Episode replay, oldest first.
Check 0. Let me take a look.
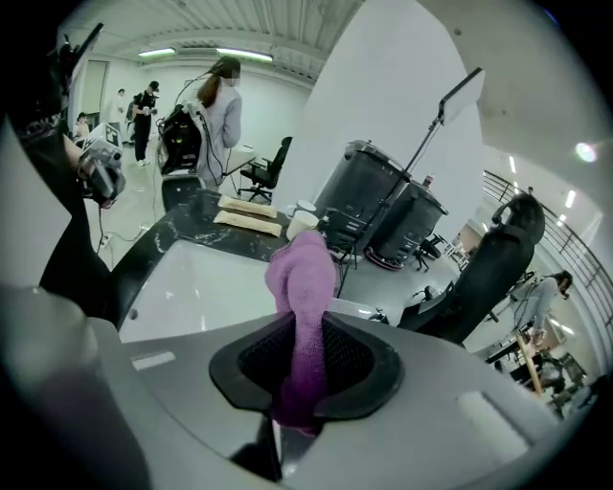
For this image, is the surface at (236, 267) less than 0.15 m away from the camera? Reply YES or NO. NO.
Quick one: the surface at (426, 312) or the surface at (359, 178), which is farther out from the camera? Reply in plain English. The surface at (359, 178) lies farther out.
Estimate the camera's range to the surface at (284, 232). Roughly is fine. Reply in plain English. The camera is 0.50 m from the surface at (284, 232).
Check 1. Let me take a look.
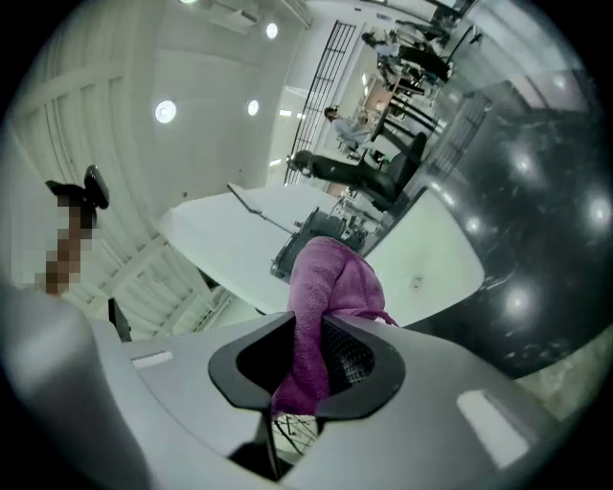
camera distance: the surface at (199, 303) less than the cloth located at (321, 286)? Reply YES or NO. NO.
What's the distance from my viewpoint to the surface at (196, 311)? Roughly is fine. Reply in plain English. Its depth is about 2.80 m.
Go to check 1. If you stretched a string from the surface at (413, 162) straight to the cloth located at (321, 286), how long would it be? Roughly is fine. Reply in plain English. 1.01 m or so.
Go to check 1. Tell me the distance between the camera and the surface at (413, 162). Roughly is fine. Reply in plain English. Roughly 0.70 m from the viewpoint.
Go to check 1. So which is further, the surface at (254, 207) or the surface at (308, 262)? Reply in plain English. The surface at (254, 207) is deeper.
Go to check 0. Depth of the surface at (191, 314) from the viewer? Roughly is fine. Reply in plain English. It's roughly 0.21 m from the lens.
